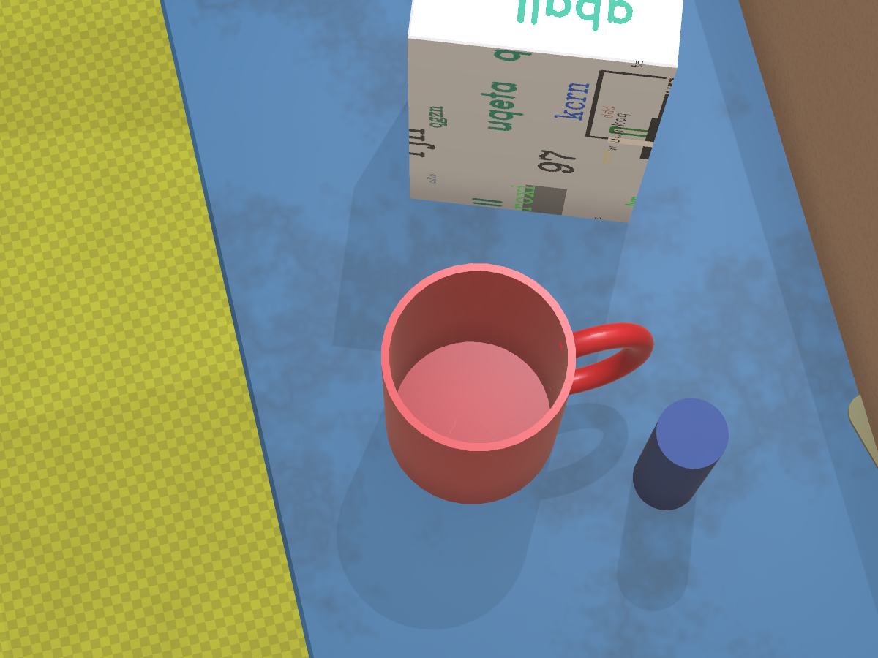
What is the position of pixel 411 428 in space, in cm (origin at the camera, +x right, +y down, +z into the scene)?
(-1.0, 3.7, 70.4)

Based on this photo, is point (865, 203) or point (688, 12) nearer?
point (865, 203)

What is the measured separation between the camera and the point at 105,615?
1.598 m

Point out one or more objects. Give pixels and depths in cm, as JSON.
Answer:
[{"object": "box", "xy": [538, 101], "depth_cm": 71.4}, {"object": "mug", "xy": [488, 379], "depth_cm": 80.5}]

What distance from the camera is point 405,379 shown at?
0.805 metres

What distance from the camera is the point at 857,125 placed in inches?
28.74

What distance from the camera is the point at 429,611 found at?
781 millimetres

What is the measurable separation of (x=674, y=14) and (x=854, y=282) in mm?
164

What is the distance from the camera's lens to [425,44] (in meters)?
0.677

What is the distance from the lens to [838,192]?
0.773 m

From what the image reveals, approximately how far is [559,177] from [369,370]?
0.116 metres

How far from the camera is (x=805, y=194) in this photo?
82.2 cm

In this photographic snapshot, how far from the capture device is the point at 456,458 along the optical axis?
71.3 centimetres

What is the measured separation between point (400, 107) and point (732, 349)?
0.594ft

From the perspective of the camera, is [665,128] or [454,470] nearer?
[454,470]

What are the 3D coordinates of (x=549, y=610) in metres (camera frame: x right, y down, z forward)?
(0.046, 0.116, 0.782)

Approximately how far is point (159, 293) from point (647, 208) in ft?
2.989

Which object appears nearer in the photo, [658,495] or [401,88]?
[658,495]
